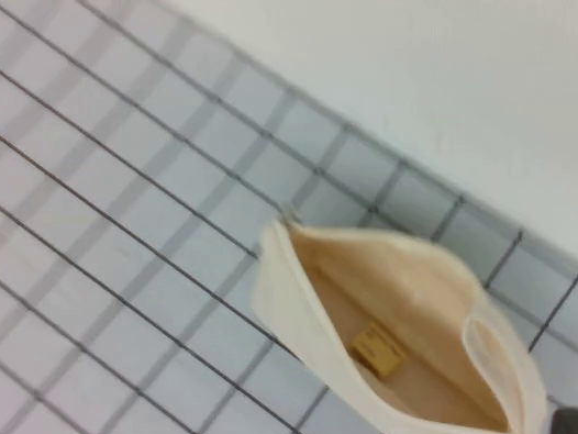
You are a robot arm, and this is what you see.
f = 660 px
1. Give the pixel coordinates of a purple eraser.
I don't see any purple eraser in this image.
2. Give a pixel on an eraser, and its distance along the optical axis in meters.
377,352, 0.46 m
